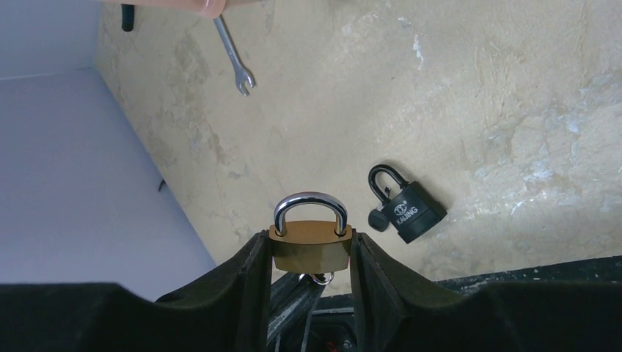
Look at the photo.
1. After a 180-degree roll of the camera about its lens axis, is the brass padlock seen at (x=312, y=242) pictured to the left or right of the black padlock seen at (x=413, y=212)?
Right
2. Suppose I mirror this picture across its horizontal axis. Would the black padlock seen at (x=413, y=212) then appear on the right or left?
Right
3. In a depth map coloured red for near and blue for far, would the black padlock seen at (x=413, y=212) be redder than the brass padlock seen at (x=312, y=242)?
No
